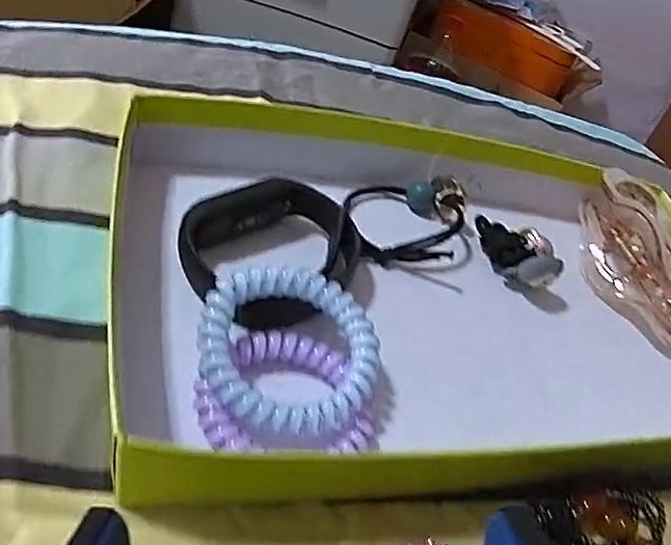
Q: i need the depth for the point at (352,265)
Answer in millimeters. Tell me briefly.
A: The range from the camera to the point at (352,265) is 222mm.
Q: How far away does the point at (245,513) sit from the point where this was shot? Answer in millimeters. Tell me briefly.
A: Looking through the camera, the point at (245,513) is about 163mm away.
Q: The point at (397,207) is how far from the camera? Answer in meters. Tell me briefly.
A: Looking through the camera, the point at (397,207) is about 0.278m away.
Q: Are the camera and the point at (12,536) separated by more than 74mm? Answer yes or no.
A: Yes
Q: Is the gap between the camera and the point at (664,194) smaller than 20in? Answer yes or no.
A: Yes
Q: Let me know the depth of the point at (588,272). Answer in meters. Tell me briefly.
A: The depth of the point at (588,272) is 0.286m.
